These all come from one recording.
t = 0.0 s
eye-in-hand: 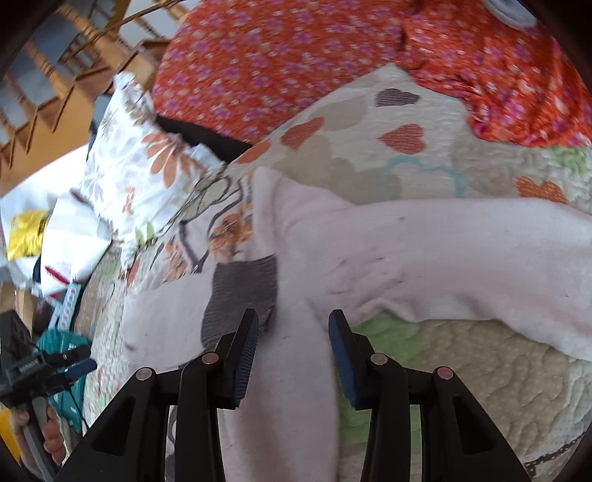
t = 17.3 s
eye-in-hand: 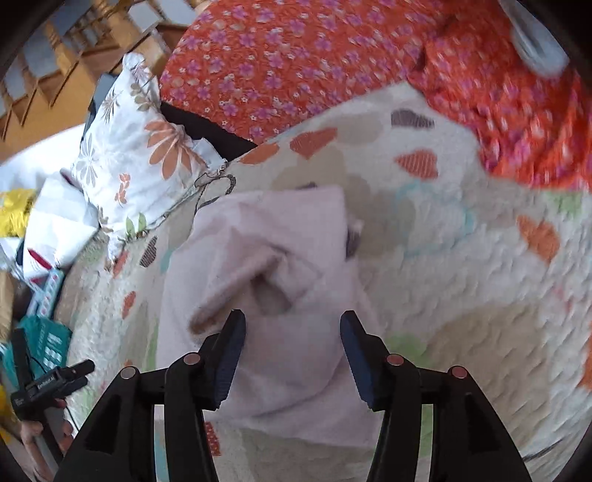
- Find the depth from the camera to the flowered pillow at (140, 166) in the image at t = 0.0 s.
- 40.8 centimeters
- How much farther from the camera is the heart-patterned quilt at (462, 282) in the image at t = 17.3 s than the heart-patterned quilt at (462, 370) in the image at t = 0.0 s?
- 5.6 centimeters
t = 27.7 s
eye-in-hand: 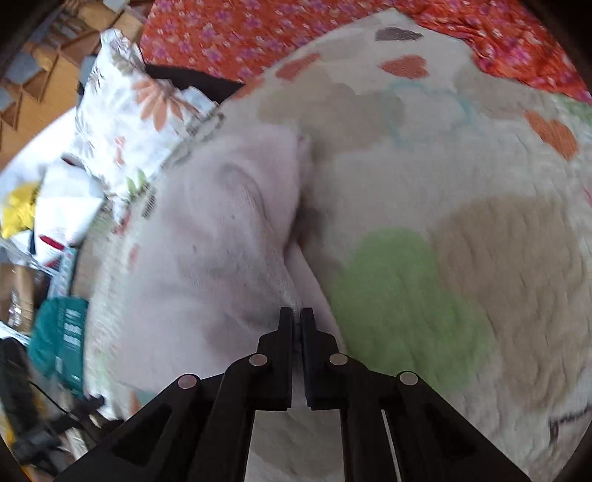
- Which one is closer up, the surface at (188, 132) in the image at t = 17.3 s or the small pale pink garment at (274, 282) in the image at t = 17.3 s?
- The small pale pink garment at (274, 282) in the image at t = 17.3 s
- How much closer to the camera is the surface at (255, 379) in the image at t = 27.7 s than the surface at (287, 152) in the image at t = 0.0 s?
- 25.7 centimeters
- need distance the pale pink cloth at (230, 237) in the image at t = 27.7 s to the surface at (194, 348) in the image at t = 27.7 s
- 9.3 centimeters
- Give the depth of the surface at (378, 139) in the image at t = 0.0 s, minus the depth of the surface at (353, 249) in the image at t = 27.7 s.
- 10.2 centimeters
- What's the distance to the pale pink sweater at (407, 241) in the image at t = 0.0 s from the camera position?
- 15.7 centimeters
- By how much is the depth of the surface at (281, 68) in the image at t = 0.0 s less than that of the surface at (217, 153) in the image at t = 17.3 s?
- 10.5 centimeters
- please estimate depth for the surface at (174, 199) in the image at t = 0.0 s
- 46.1 centimeters
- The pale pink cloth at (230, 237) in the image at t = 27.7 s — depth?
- 15.1 centimeters
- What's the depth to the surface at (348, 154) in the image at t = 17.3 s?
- 28.9 centimeters
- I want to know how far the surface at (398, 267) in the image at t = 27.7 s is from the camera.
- 11.6 centimeters
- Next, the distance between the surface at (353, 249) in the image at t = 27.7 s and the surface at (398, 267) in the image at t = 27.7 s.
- 3.0 centimeters
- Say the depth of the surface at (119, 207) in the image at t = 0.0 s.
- 47.7 centimeters
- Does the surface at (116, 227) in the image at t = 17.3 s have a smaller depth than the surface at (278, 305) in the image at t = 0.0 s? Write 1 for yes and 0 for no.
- 0
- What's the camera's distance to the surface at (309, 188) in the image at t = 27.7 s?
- 17.1 centimeters
